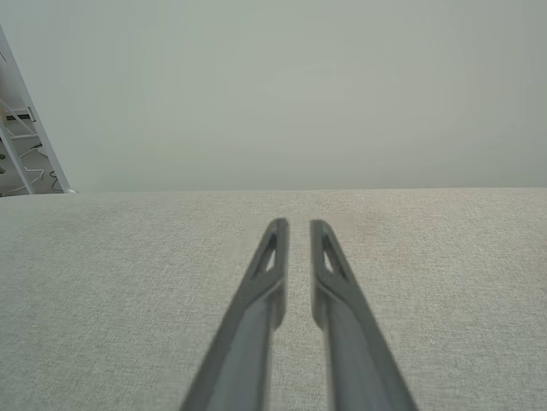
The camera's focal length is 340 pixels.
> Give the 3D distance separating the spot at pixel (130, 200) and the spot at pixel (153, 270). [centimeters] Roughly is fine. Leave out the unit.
21
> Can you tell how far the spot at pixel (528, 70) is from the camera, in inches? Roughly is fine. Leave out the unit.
20
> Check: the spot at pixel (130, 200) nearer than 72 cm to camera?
Yes
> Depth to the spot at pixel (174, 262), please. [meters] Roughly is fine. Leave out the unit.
0.34
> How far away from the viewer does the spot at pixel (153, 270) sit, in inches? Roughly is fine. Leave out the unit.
13
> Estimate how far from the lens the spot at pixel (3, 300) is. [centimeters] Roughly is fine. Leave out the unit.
33
